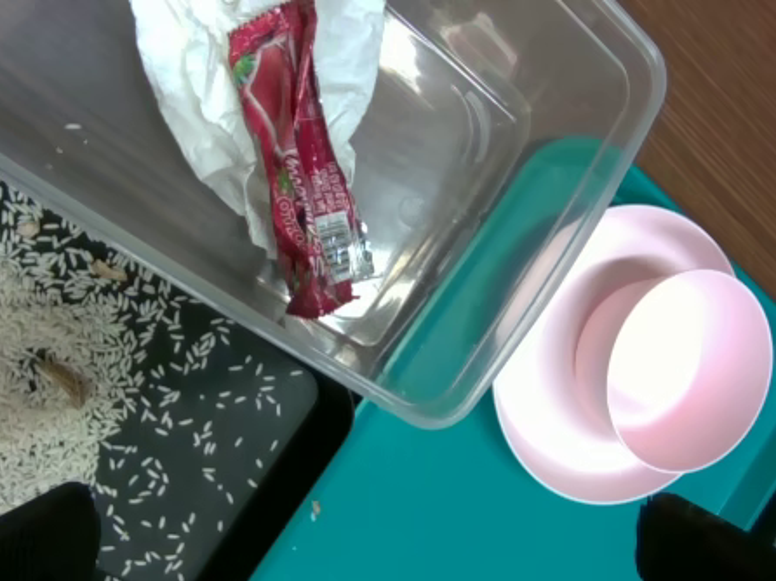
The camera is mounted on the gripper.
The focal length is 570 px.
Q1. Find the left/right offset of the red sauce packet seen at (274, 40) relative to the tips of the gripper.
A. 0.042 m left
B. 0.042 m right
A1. A. 0.042 m left

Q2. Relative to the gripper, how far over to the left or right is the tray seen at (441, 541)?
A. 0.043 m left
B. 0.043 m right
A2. B. 0.043 m right

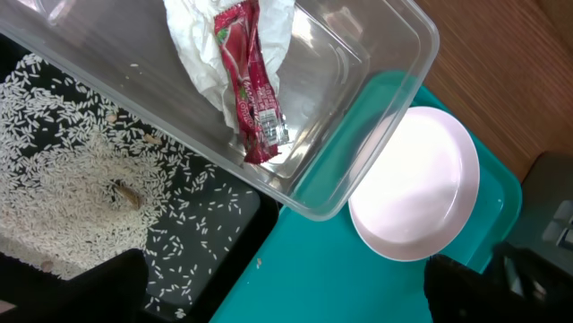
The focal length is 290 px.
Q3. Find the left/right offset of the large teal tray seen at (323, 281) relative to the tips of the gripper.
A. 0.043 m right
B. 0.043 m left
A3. A. 0.043 m right

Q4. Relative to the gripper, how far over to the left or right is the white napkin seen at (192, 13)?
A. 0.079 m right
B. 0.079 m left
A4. B. 0.079 m left

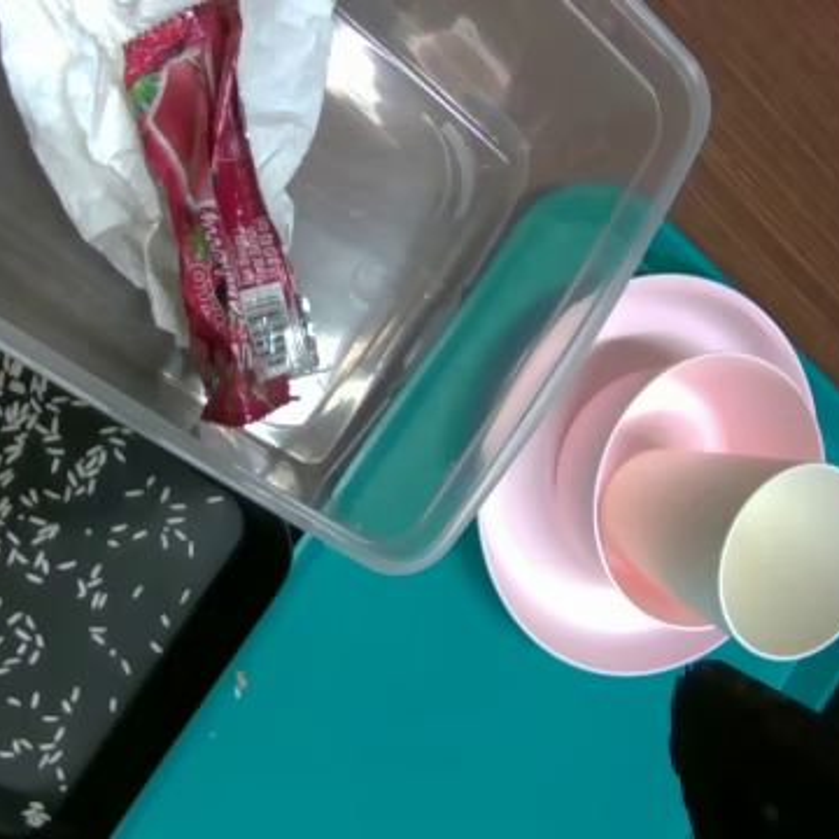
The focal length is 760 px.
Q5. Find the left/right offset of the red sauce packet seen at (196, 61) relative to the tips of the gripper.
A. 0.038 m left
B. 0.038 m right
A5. A. 0.038 m left

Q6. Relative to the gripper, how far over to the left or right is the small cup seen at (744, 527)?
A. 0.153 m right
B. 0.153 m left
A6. A. 0.153 m right

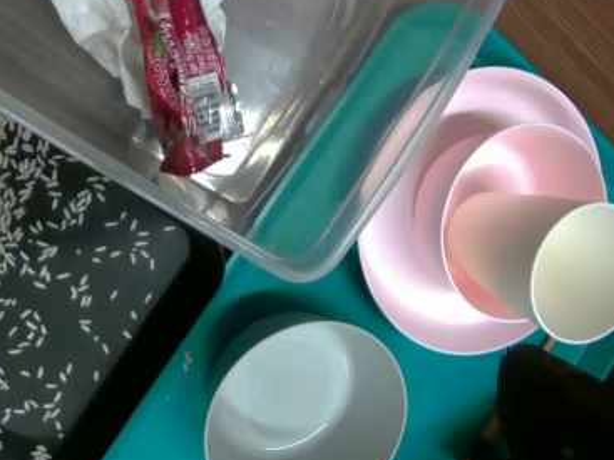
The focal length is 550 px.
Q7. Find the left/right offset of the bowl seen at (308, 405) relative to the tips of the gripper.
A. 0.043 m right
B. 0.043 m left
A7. A. 0.043 m right

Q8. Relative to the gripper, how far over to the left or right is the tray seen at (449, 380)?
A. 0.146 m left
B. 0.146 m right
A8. B. 0.146 m right

